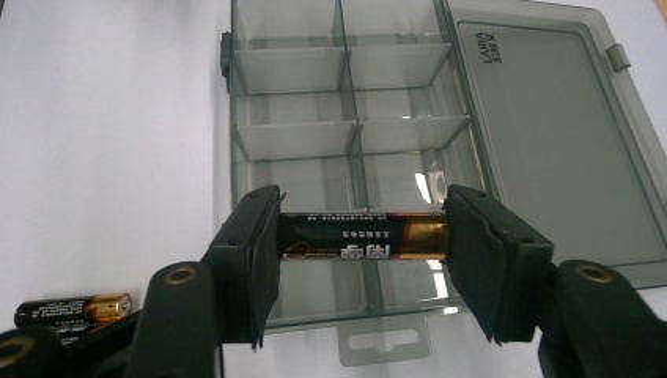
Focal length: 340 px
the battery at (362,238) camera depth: 3.3 inches
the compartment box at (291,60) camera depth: 7.9 inches
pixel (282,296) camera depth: 7.5 inches
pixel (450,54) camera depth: 8.0 inches
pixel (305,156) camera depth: 8.4 inches
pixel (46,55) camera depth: 9.0 inches
